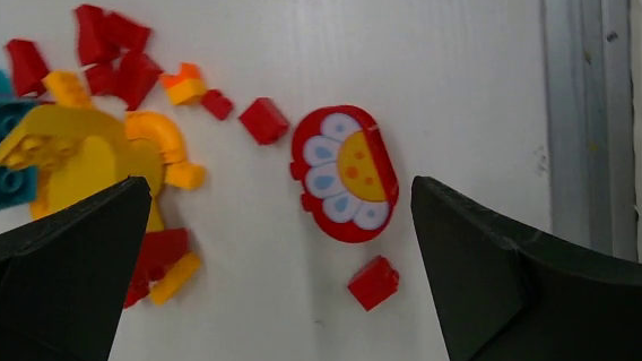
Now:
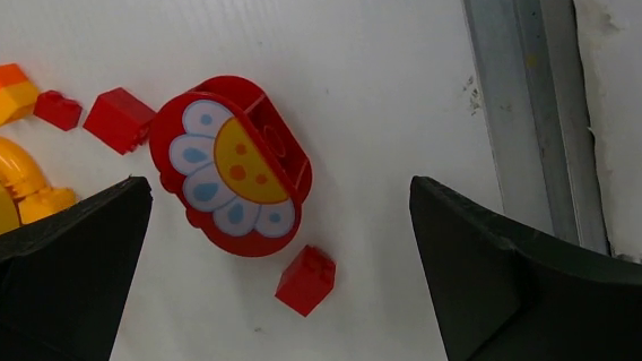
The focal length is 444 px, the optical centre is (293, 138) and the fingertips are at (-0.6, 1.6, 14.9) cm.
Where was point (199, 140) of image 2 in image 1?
[330, 142]
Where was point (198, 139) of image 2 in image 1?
[329, 141]
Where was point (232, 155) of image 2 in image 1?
[351, 158]
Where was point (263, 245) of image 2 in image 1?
[356, 233]
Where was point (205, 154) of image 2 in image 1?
[331, 153]
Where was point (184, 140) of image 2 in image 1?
[319, 140]
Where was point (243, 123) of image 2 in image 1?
[366, 136]
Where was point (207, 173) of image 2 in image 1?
[328, 168]
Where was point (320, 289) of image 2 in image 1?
[385, 289]
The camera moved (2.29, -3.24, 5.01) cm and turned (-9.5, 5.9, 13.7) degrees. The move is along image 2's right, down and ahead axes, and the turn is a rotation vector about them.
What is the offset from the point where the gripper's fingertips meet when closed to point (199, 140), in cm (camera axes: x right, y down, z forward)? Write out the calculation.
Match in image 1: (330, 142)
Lens distortion: small
Without the rotation = (330, 142) rotated by (9.5, -5.9, -13.7) degrees = (276, 65)
Disparity in x = 276 − 199 = 77 px
Pixels from centre = 276 − 293 = -17 px
Depth = (focal length × move right − pixels from centre × move ahead) / disparity = (444 × 2.29 − (-17) × 5.01) / 77 = (1016.76 − (-85.17)) / 77 = 1101.93 / 77 = 14.3 cm
Right of the camera = (x − centre x) × depth / focal length = (199 − 293) × 14.3 / 444 = -3.0 cm
Down from the camera = (y − centre y) × depth / focal length = (140 − 138) × 14.3 / 444 = 0.1 cm
From the fingertips = (right, down, depth) − fingertips = (-3.0, 0.1, 14.3) − (-0.6, 1.6, 14.9) = (-2.4, -1.5, -0.6) cm
Is that point where the fingertips would close? maybe
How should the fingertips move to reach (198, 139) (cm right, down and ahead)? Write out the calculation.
Match in image 1: (329, 141)
Lens distortion: small
Without the rotation = (329, 141) rotated by (9.5, -5.9, -13.7) degrees = (275, 64)
Disparity in x = 275 − 198 = 77 px
Pixels from centre = 275 − 293 = -18 px
Depth = (focal length × move right − pixels from centre × move ahead) / disparity = (444 × 2.29 − (-18) × 5.01) / 77 = (1016.76 − (-90.18)) / 77 = 1106.94 / 77 = 14.4 cm
Right of the camera = (x − centre x) × depth / focal length = (198 − 293) × 14.4 / 444 = -3.1 cm
Down from the camera = (y − centre y) × depth / focal length = (139 − 138) × 14.4 / 444 = 0.0 cm
From the fingertips = (right, down, depth) − fingertips = (-3.1, 0.0, 14.4) − (-0.6, 1.6, 14.9) = (-2.5, -1.6, -0.5) cm
Is that point where the fingertips would close? maybe
